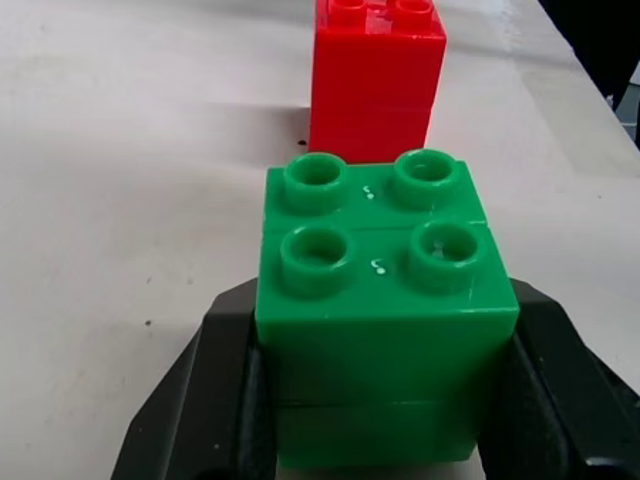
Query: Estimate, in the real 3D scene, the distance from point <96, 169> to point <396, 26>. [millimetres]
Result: That's roughly 80 millimetres.
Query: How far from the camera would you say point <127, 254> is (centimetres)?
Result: 12 centimetres.
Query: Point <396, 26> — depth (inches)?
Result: Somewhere near 5 inches.
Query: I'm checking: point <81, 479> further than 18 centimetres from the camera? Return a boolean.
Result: False
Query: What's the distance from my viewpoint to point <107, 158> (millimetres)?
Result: Somewhere near 142 millimetres.
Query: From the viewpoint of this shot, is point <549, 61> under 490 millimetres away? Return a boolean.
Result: True
